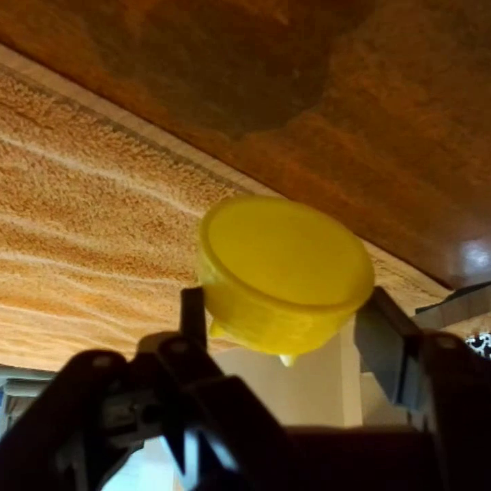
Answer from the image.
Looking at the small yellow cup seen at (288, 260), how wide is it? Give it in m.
0.051 m
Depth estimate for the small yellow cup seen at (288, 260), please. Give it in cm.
Somewhere near 15.5 cm.
